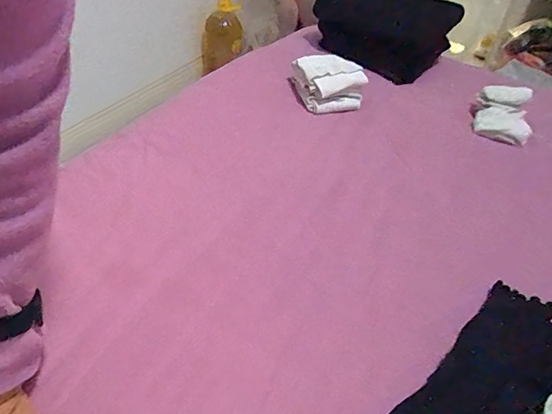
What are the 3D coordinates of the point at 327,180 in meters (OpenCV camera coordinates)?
(0.075, -0.038, 0.627)

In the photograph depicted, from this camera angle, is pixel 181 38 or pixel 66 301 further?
pixel 181 38

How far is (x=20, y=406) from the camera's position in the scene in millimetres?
335

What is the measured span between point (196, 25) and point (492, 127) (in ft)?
4.73

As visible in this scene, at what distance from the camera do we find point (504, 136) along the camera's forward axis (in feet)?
2.35

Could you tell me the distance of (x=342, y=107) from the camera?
0.75 metres

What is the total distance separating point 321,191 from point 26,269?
0.39 meters

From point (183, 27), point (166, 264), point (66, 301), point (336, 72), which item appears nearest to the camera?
point (66, 301)

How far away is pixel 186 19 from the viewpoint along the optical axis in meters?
1.80

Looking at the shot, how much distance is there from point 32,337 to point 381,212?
16.20 inches

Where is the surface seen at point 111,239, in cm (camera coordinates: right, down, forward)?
(-17.2, 3.5, 45.3)

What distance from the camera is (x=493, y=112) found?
74.9 centimetres

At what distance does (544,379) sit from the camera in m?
0.38

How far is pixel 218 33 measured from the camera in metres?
1.80

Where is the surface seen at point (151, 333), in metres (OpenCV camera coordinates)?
(-0.112, 0.114, 0.389)

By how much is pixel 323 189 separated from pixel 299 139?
0.13 metres

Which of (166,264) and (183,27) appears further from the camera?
(183,27)

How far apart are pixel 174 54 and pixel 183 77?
0.10m

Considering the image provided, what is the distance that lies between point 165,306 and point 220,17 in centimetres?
161.9

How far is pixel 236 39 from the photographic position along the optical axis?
178.1 cm

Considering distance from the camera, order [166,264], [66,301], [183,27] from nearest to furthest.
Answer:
[66,301] → [166,264] → [183,27]

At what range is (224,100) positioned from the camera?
0.77 metres
